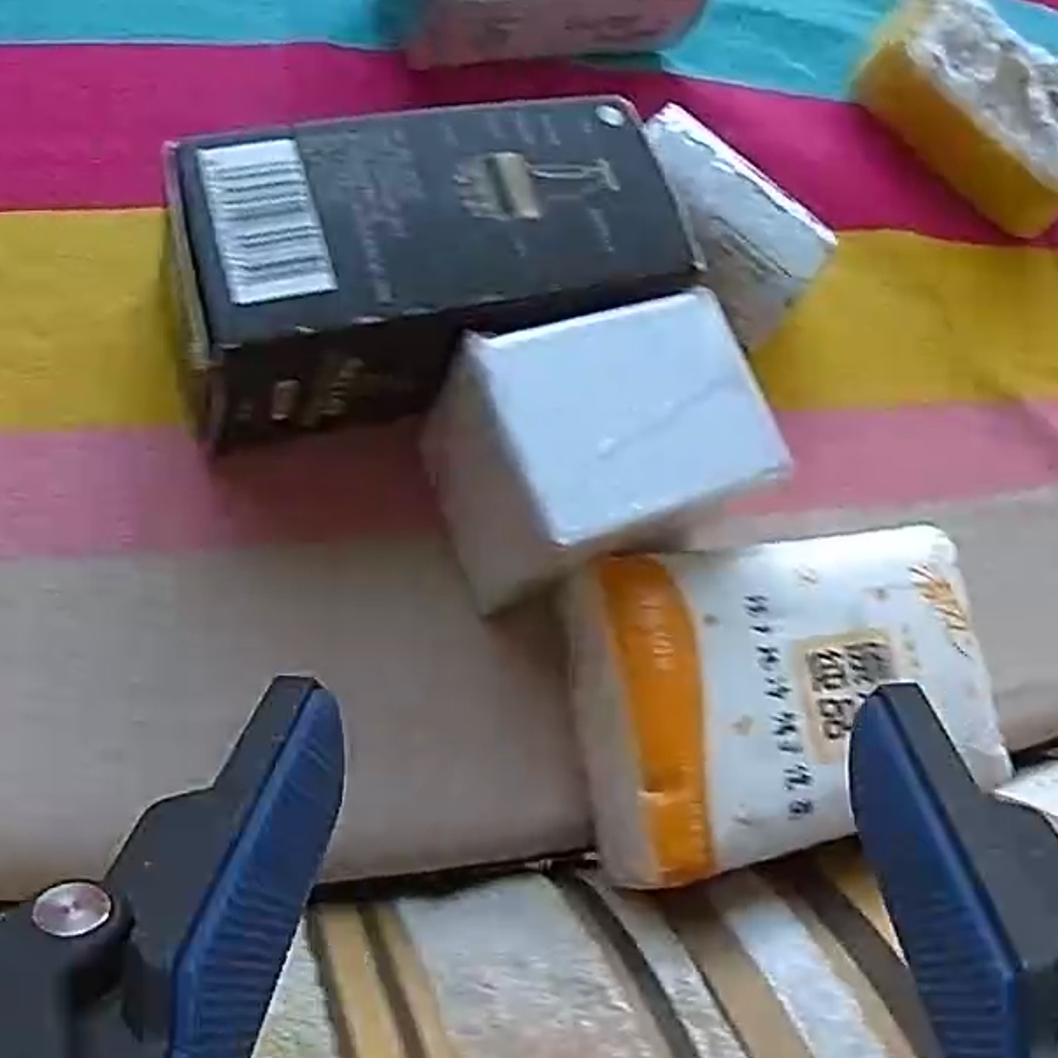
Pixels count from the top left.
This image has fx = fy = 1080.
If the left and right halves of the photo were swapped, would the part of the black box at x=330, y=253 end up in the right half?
yes

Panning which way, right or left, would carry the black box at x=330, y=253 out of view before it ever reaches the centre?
right

